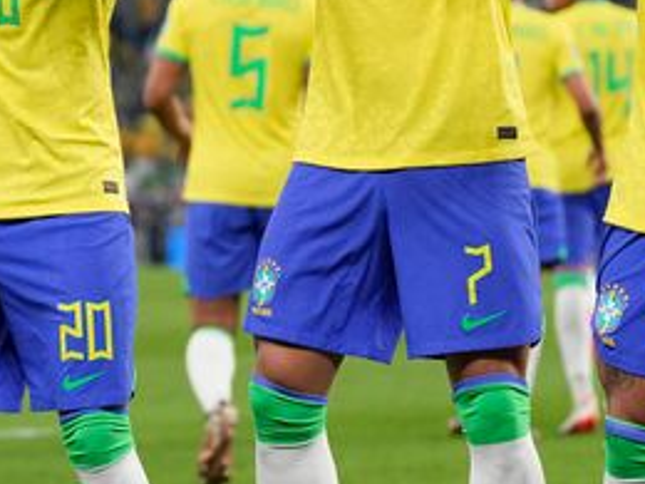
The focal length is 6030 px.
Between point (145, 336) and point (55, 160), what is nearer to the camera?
point (55, 160)

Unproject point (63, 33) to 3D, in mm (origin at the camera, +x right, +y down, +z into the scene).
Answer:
(-692, -556, 16090)

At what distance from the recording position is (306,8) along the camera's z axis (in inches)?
1155

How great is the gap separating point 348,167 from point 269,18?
1304 centimetres

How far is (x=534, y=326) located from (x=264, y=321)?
0.73 metres

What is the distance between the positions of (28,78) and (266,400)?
112cm

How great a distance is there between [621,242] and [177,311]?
152ft

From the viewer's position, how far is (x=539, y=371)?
42.2 meters

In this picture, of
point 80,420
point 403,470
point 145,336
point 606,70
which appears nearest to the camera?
point 80,420

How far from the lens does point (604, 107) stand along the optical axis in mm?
36159

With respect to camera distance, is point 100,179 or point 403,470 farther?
point 403,470

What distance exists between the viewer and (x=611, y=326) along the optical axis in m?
15.1

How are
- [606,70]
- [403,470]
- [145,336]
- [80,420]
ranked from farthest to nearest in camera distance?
1. [145,336]
2. [606,70]
3. [403,470]
4. [80,420]

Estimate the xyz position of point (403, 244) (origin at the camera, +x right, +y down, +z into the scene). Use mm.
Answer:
(217, 7, 16235)

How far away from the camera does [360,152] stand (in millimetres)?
16338

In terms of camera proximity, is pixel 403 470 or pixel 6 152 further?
pixel 403 470

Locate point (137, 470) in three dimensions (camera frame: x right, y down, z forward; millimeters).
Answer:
(-491, 607, 16033)

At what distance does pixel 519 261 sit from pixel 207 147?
42.7 feet

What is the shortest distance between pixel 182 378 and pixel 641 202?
1104 inches

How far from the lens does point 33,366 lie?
16005 mm

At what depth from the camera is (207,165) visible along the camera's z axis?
29198mm

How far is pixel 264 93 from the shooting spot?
29327mm

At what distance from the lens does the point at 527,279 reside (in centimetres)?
1637
